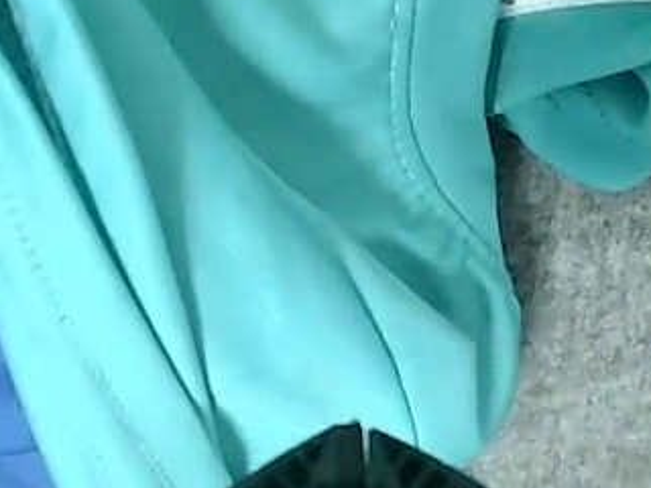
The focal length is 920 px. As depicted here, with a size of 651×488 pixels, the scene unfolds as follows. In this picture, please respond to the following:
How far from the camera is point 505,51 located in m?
0.180

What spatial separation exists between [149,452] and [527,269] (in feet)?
0.312

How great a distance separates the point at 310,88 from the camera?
0.159 meters

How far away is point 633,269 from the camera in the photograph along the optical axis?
0.204 metres

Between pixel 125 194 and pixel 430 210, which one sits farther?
pixel 430 210

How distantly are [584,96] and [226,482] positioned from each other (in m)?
0.100

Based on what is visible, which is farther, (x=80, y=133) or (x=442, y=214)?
(x=442, y=214)

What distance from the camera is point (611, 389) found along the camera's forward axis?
0.209 meters

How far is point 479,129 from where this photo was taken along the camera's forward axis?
0.181 metres

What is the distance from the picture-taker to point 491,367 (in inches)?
7.19

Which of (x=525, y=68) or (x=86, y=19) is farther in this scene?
(x=525, y=68)

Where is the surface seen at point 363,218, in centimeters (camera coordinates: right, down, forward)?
(0.7, -0.5, 16.9)

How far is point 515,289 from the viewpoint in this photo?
0.687ft

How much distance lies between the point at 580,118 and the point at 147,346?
91mm

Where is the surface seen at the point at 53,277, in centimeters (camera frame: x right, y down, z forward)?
(-3.9, 0.5, 13.9)

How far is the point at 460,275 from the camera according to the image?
17.9 cm
